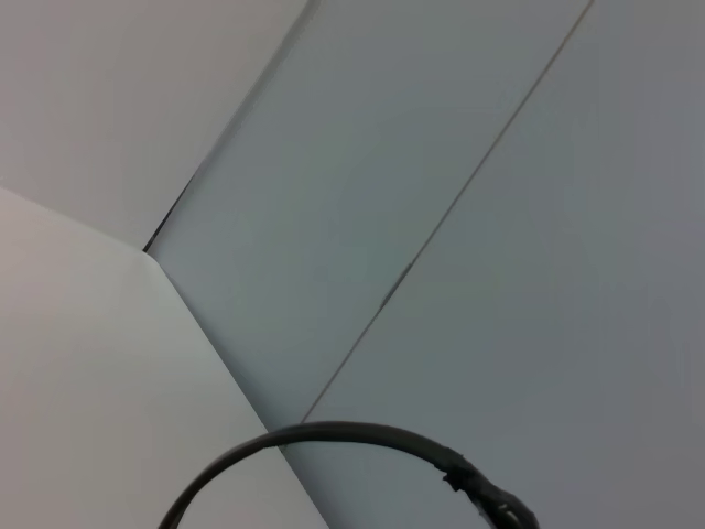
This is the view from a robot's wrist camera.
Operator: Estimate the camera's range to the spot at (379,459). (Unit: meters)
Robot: 0.520
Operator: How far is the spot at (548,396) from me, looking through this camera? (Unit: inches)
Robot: 17.4
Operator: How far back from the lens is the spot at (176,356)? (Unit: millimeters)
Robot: 629
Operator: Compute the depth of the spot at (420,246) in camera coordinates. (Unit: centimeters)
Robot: 56.5
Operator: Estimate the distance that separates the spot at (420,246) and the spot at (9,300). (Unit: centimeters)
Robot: 32.8
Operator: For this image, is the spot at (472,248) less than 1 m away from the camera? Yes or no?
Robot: Yes.
